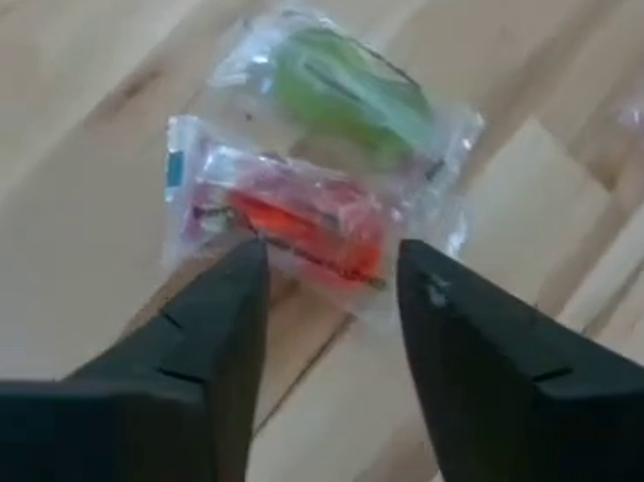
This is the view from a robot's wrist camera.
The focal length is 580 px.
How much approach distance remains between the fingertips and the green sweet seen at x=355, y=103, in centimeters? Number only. 6
